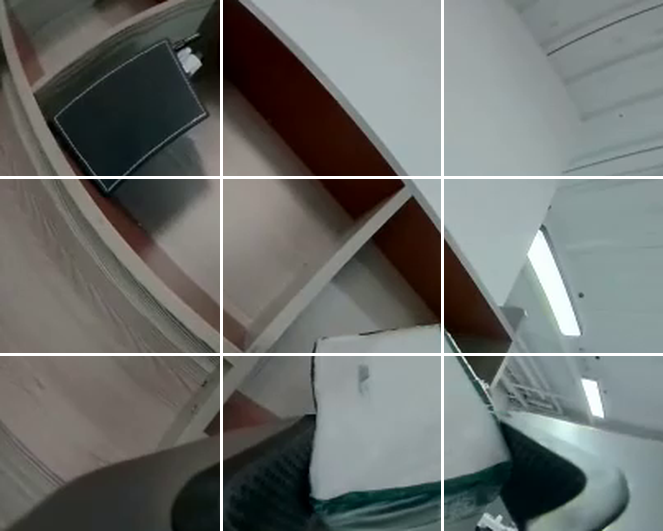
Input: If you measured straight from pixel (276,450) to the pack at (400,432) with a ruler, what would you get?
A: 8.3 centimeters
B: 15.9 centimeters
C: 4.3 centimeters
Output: C
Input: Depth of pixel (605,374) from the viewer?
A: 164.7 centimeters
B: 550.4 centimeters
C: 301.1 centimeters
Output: A
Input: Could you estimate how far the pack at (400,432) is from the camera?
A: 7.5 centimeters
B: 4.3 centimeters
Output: A
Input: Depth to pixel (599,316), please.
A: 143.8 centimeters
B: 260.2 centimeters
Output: A
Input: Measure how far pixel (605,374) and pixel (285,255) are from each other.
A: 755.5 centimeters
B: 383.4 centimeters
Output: B
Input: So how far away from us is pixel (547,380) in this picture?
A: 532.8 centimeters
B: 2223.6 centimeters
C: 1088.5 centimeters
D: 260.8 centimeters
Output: D
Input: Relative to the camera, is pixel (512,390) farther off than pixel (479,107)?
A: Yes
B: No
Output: A
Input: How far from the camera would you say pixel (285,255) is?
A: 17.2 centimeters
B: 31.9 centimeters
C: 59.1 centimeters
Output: B
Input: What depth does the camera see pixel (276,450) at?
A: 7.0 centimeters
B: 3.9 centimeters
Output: A
